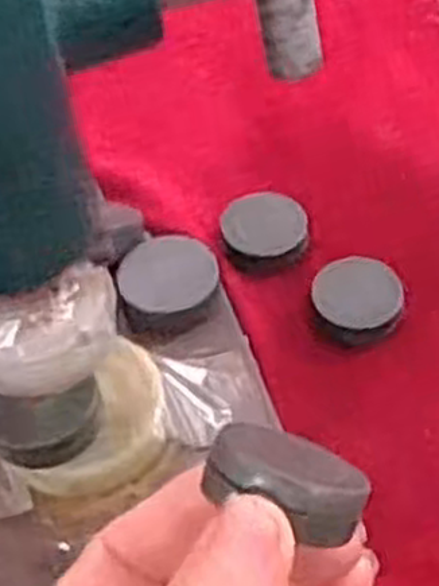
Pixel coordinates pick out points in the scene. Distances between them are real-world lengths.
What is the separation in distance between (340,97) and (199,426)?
20.2 cm

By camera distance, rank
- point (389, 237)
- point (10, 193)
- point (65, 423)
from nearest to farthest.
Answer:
point (10, 193) → point (65, 423) → point (389, 237)

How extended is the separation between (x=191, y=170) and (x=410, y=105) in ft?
0.34

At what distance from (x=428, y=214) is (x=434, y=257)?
0.03 meters

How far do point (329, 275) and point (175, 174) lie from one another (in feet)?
0.29

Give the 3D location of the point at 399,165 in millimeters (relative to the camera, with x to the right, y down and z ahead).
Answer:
(75, -54, 414)

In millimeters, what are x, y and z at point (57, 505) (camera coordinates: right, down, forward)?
(-46, 60, 293)

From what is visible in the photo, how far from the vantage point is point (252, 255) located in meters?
0.38

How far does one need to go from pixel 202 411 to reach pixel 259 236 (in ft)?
0.31

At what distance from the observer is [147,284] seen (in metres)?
0.33

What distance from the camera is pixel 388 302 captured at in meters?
0.36

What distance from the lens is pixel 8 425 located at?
0.28 metres

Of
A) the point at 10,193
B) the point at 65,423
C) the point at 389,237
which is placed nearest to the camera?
the point at 10,193

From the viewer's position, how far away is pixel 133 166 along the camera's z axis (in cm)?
41.6

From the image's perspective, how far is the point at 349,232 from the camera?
1.278 feet

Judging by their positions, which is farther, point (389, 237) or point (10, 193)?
point (389, 237)

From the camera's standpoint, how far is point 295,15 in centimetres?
23.0

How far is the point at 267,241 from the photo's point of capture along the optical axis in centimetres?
37.9

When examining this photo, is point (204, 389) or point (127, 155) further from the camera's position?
point (127, 155)

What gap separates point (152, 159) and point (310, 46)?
19.1 centimetres

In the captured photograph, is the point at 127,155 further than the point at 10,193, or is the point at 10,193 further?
the point at 127,155

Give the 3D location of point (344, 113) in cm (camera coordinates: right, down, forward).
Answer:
(5.5, -7.9, 43.9)

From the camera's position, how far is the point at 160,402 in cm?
30.0
